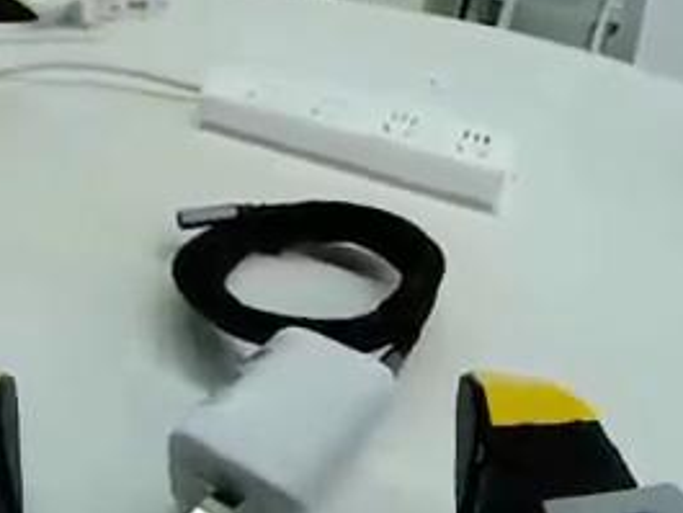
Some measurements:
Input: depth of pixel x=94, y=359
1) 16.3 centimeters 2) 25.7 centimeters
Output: 1) 16.3 centimeters
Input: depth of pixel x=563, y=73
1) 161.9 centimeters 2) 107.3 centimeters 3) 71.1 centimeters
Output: 3) 71.1 centimeters
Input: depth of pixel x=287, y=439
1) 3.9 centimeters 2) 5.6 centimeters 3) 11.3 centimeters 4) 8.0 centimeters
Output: 3) 11.3 centimeters
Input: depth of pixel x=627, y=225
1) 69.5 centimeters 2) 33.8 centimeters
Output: 2) 33.8 centimeters
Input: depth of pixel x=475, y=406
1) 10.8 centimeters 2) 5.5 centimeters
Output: 1) 10.8 centimeters
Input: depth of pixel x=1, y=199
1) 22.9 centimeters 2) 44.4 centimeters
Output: 1) 22.9 centimeters
